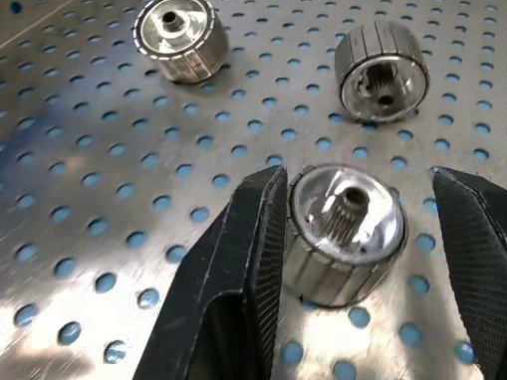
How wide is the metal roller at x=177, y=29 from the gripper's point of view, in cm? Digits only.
4
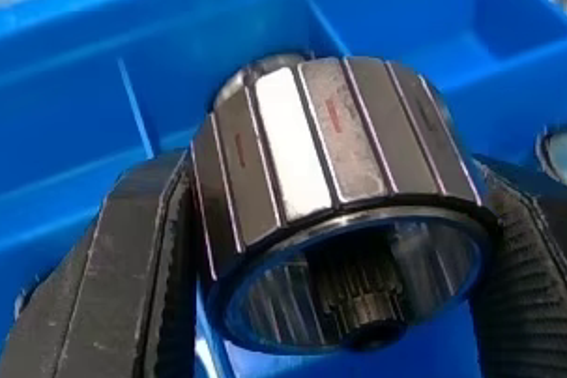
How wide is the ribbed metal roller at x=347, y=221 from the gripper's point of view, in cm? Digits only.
3
